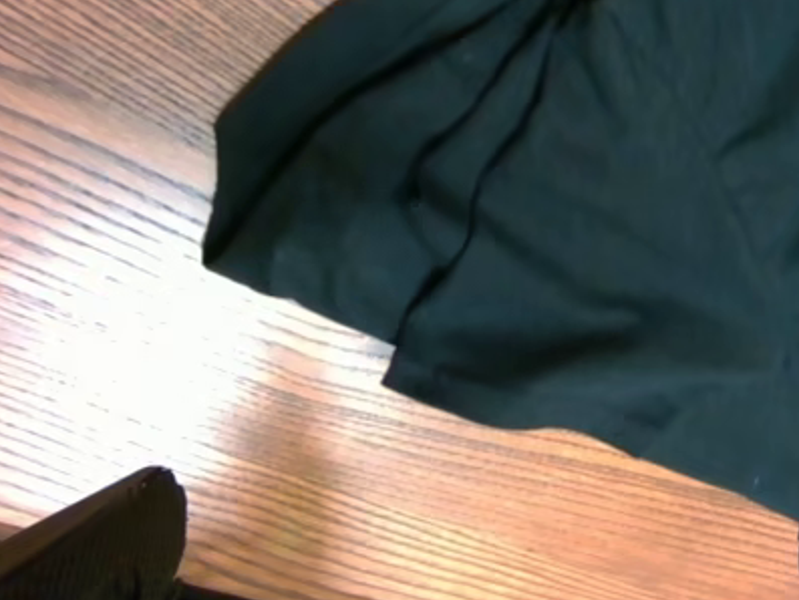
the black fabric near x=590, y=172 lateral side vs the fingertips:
Right
